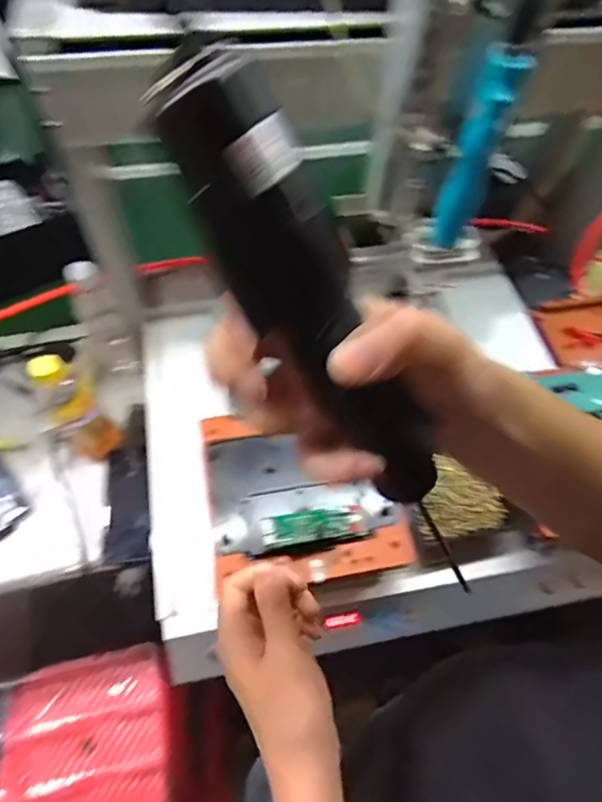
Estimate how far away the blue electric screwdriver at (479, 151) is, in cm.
44.4
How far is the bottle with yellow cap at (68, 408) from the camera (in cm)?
71.5
